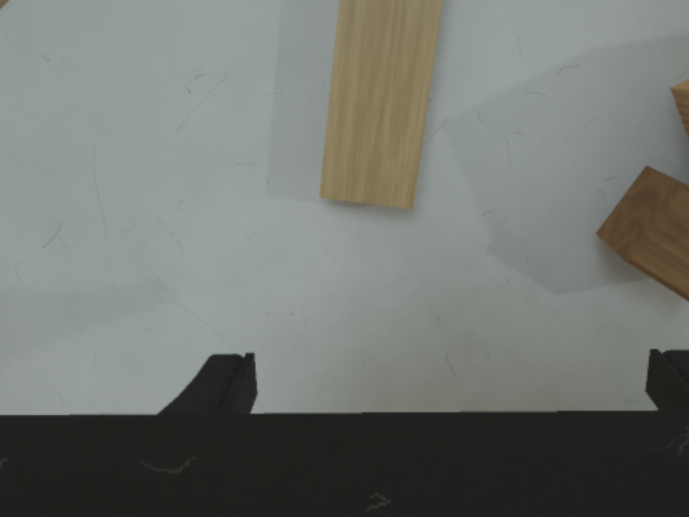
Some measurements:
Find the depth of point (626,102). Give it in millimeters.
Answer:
About 195 millimeters
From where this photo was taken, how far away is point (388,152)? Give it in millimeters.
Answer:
About 189 millimeters
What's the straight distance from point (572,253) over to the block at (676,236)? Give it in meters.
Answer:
About 0.038 meters
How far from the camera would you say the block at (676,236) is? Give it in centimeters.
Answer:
About 17.5 centimeters
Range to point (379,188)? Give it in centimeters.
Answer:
About 19.3 centimeters
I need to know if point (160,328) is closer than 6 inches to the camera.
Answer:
No
